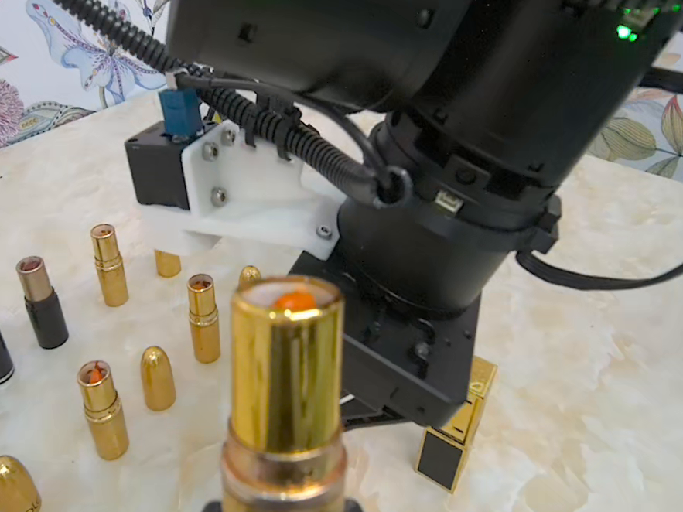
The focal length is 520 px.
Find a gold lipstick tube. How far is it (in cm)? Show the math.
Pixel: (283, 467)
Endpoints: (223, 487), (343, 487)
Size in pixels = 343 − 223 = 120 px
Physical size ≈ 1.7 cm
Distance from the camera = focal length × physical size / size in pixels = 520 × 1.7 / 120 = 7.4 cm
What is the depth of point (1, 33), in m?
0.585
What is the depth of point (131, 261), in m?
0.437
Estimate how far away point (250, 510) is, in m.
0.073
